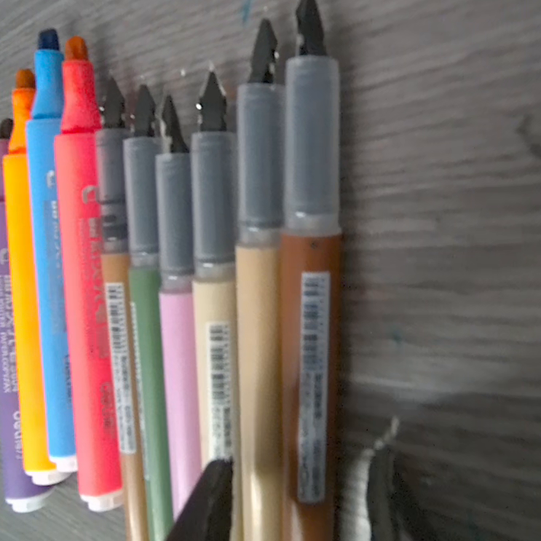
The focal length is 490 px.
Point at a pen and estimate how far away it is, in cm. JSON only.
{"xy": [313, 73], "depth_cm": 9.3}
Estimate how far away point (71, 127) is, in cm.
13.4
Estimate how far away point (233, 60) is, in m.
0.114
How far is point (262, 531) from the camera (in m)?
0.103
